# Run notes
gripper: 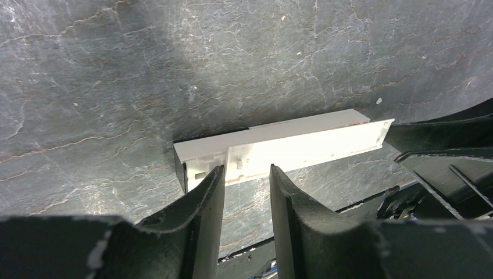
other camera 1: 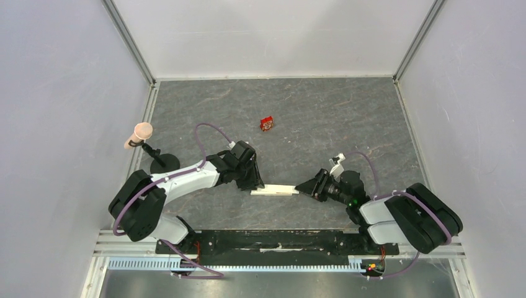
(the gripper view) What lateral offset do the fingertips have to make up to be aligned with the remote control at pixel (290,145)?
right 2.9 centimeters
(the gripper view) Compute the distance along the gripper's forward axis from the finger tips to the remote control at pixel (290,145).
approx. 2.4 centimeters
